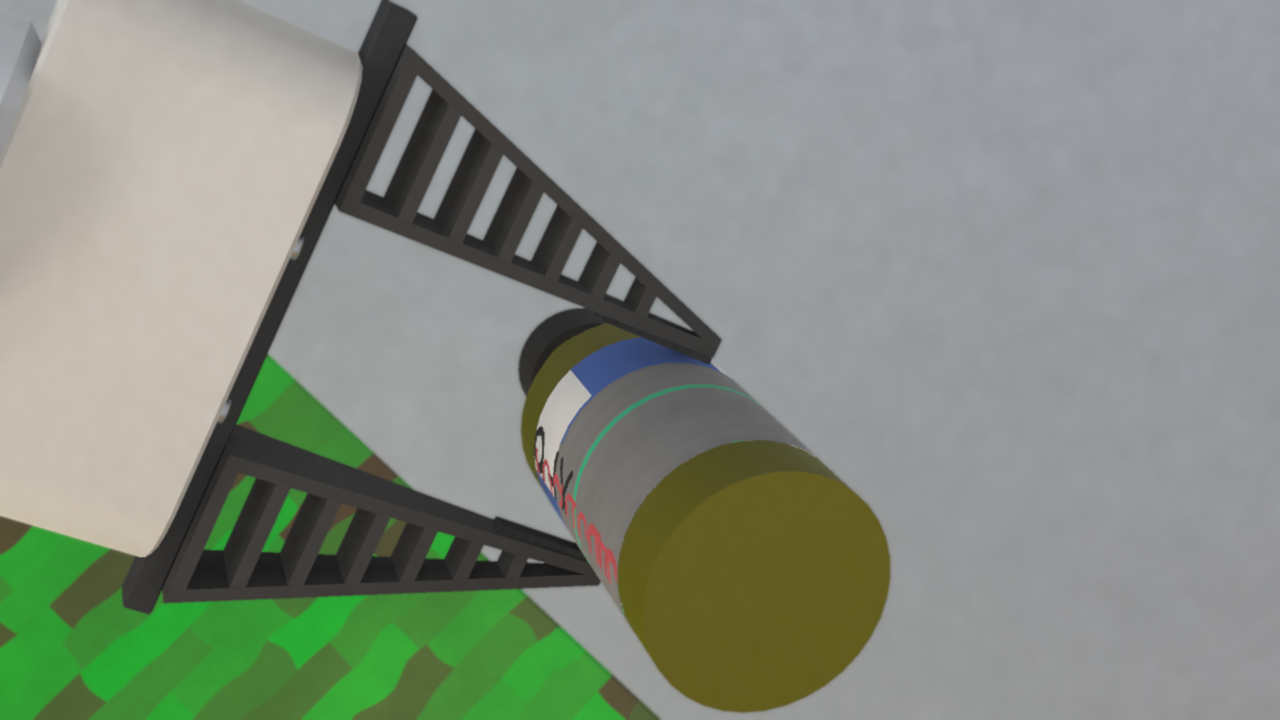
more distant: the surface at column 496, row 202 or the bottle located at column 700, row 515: the surface at column 496, row 202
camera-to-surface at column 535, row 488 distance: 147 centimetres
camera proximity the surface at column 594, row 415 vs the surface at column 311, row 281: the surface at column 594, row 415
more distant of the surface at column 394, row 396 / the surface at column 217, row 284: the surface at column 394, row 396
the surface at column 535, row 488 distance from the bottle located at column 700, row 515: 121 centimetres
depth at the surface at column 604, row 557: 30 centimetres
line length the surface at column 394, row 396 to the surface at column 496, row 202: 23 centimetres
